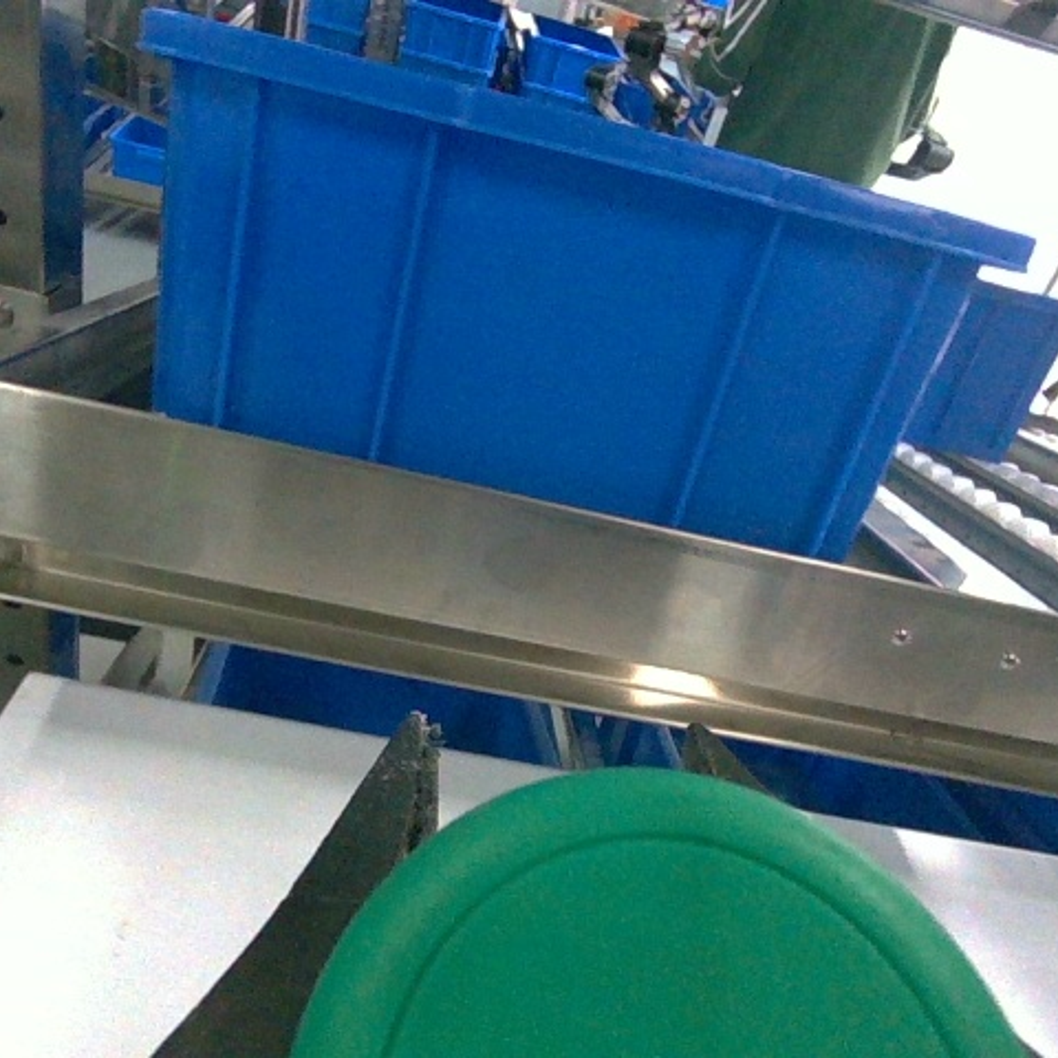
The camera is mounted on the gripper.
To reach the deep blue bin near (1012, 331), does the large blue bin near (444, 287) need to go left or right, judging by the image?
Right.
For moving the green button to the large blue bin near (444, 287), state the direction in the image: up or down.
Up.
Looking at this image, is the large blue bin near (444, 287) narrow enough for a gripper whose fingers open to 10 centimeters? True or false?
False.
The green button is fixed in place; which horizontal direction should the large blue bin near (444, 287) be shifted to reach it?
Right.
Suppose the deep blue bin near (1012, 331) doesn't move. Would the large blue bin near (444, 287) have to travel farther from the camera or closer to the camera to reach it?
Farther.
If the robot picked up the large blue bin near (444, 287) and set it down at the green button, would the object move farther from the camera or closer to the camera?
Closer.
